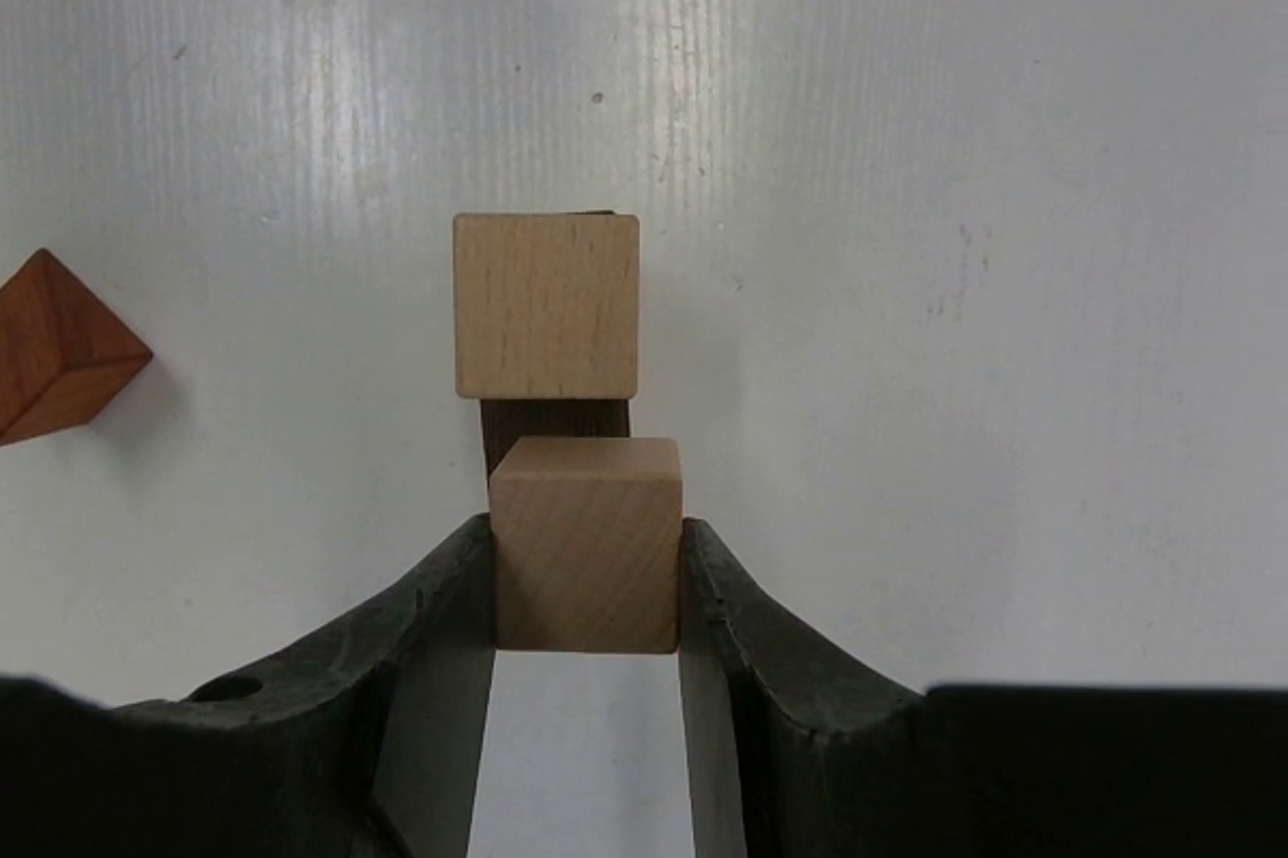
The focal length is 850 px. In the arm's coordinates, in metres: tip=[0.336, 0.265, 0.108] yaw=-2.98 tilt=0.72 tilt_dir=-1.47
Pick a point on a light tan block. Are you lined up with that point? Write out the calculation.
Light tan block: pixel (584, 507)
Going straight down, the gripper lands at: (588, 537)
Error right in the picture ≈ -0.001 m
Error up in the picture ≈ 0.009 m
Picture right, in the arm's axes = (cos(yaw), sin(yaw)) = (cos(-2.98), sin(-2.98)) = (-0.987, -0.161)
Picture up, in the arm's axes = (-sin(yaw), cos(yaw)) = (0.161, -0.987)
Move = error right × picture right + error up × picture up = -0.001 × (-0.987, -0.161) + 0.009 × (0.161, -0.987) = (0.002, -0.009) m
New position = tip + move = (0.336, 0.265) + (0.002, -0.009) = (0.338, 0.256) m
Distance to move = √(0.002² + (-0.009)²) = 0.009 m
Lined up (within 0.02 m)? 0.009 < 0.02, so yes
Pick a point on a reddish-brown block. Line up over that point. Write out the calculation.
Reddish-brown block: pixel (54, 352)
Going straight down, the gripper lands at: (588, 537)
Error right in the picture ≈ -0.128 m
Error up in the picture ≈ 0.030 m
Picture right, in the arm's axes = (cos(yaw), sin(yaw)) = (cos(-2.98), sin(-2.98)) = (-0.987, -0.161)
Picture up, in the arm's axes = (-sin(yaw), cos(yaw)) = (0.161, -0.987)
Move = error right × picture right + error up × picture up = -0.128 × (-0.987, -0.161) + 0.030 × (0.161, -0.987) = (0.131, -0.009) m
New position = tip + move = (0.336, 0.265) + (0.131, -0.009) = (0.467, 0.256) m
Distance to move = √(0.131² + (-0.009)²) = 0.131 m
Lined up before moving (within 0.02 m)? 0.131 ≥ 0.02, so no
